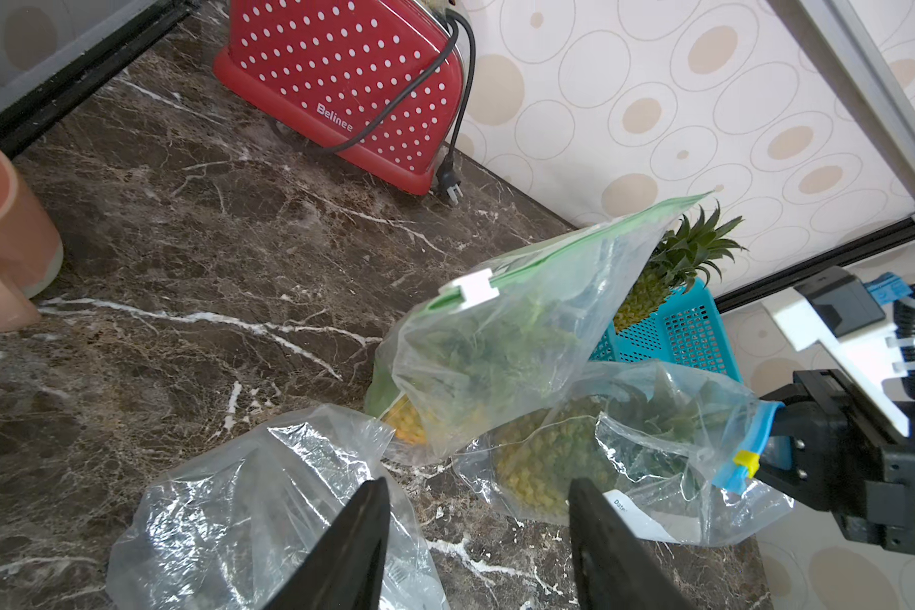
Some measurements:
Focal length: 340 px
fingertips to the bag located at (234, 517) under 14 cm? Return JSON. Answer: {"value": false}
